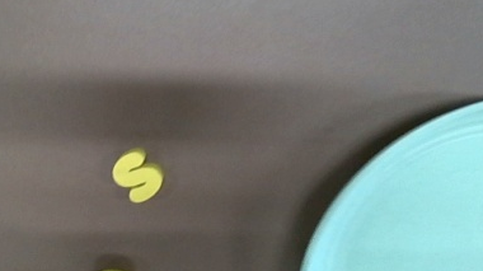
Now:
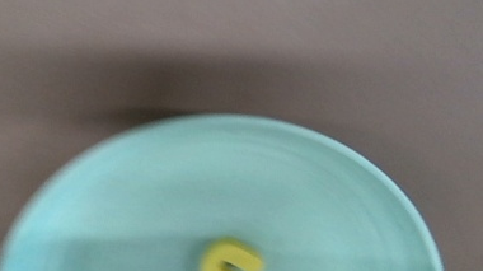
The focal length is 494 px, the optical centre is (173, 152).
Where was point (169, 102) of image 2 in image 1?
[453, 86]
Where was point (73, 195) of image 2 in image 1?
[372, 174]
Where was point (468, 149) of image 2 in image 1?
out of view
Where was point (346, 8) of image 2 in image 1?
out of view
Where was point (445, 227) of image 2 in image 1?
out of view
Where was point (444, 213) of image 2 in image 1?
out of view
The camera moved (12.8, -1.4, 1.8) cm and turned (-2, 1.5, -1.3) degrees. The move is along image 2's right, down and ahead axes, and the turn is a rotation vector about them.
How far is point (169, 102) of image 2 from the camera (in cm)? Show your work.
Match in image 1: (453, 86)
Lens distortion: small
Corrected for the turn = (453, 86) rotated by (2, -1.5, 1.3) degrees = (439, 76)
Parallax in x = 439 - 169 = 270 px
Pixels from centre = 439 - 173 = 266 px
Depth = (focal length * move right - pixels from centre * move ahead) / parallax = (494 * 12.8 - 266 * 1.8) / 270 = (6323.2 - 478.8) / 270 = 5844.4 / 270 = 21.6 cm
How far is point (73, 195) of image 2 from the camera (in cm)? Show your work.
Match in image 1: (372, 174)
Lens distortion: small
Corrected for the turn = (372, 174) rotated by (2, -1.5, 1.3) degrees = (357, 161)
Parallax in x = 357 - 73 = 284 px
Pixels from centre = 357 - 173 = 184 px
Depth = (focal length * move right - pixels from centre * move ahead) / parallax = (494 * 12.8 - 184 * 1.8) / 284 = (6323.2 - 331.2) / 284 = 5992 / 284 = 21.1 cm
